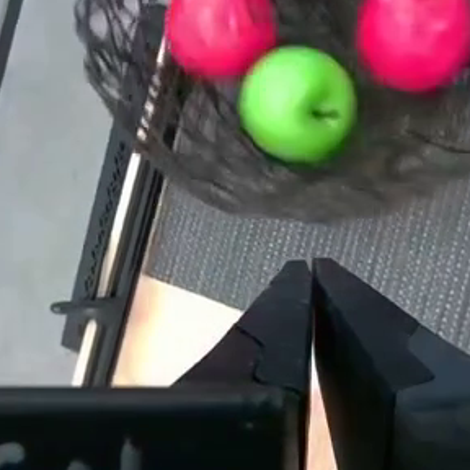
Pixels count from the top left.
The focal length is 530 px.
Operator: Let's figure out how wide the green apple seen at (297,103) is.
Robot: 8.6 centimetres
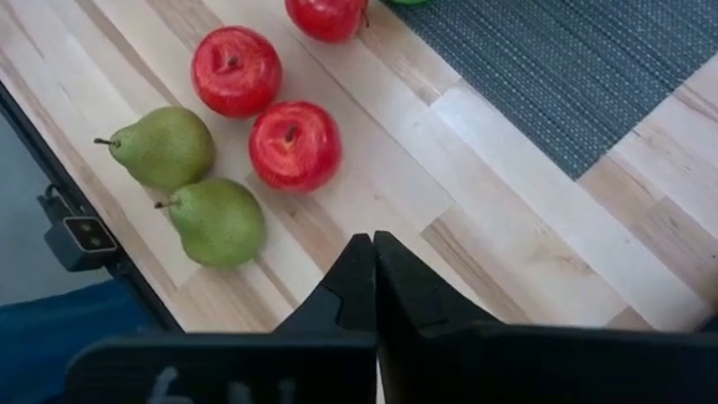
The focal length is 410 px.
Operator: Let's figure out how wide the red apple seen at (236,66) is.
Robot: 7.7 centimetres
